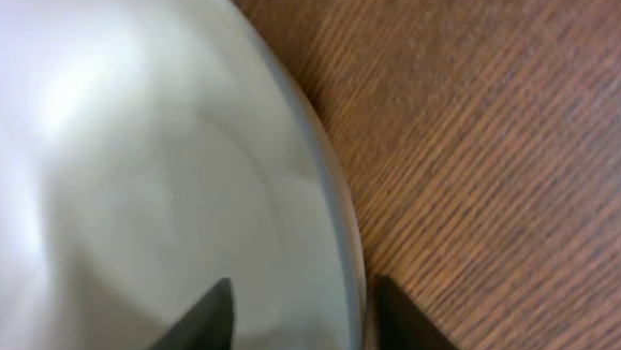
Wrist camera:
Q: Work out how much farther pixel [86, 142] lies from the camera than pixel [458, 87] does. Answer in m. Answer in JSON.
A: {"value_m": 0.058}
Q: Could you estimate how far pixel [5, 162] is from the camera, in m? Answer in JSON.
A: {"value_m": 0.155}
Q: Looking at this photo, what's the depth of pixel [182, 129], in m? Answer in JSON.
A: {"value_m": 0.137}
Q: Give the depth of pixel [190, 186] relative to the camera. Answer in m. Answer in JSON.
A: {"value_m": 0.140}
